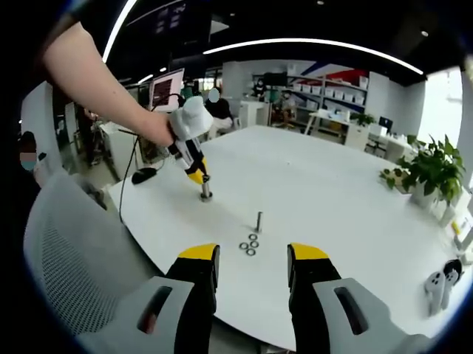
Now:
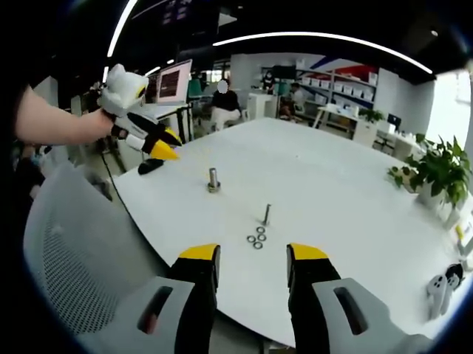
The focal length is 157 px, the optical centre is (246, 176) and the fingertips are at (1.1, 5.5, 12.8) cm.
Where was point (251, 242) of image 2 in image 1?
[244, 249]
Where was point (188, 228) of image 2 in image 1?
[181, 237]
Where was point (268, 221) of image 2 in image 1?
[260, 228]
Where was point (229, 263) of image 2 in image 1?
[224, 269]
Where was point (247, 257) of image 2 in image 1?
[241, 263]
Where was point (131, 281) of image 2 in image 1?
[128, 285]
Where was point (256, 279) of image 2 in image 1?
[251, 284]
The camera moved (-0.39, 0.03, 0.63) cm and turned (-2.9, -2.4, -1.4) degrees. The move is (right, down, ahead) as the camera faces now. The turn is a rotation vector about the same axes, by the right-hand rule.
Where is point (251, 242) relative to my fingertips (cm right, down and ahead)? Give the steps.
In image 1: (244, 249)
Lens distortion: small
Corrected for the turn = (244, 249) rotated by (2.9, 2.4, 1.4) degrees = (249, 240)
Disparity in x = 249 - 251 = -2 px, too small to triangulate
Depth by eye ≈ 29.4 cm
Right of the camera ≈ 0.9 cm
Down from the camera ≈ 13.3 cm
From the fingertips = (right, down, depth) - fingertips = (0.9, 13.3, 29.4) - (1.1, 5.5, 12.8) = (-0.2, 7.8, 16.6) cm
If I closed now, would that point be between the fingertips? no
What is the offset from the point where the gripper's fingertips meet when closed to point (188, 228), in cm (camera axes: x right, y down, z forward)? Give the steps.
In image 1: (181, 237)
Lens distortion: too large to triangulate
Depth by eye ≈ 31.2 cm
Right of the camera ≈ -12.8 cm
Down from the camera ≈ 11.4 cm
From the fingertips = (right, down, depth) - fingertips = (-12.8, 11.4, 31.2) - (1.1, 5.5, 12.8) = (-13.9, 5.9, 18.4) cm
If I closed now, would that point be between the fingertips? no
